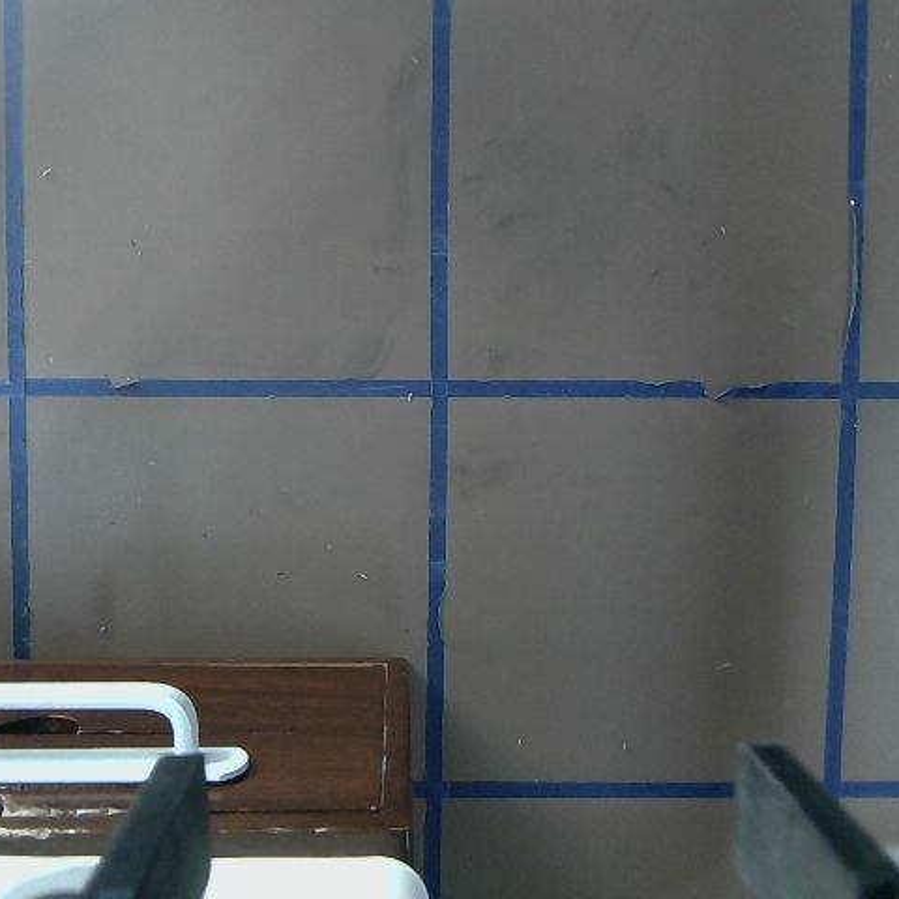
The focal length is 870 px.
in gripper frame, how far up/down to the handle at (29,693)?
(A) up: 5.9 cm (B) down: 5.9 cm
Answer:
(B)
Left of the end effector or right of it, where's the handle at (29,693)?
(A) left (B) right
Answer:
(A)
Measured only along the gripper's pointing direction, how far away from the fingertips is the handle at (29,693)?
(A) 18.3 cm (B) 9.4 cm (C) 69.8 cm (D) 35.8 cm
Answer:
(A)
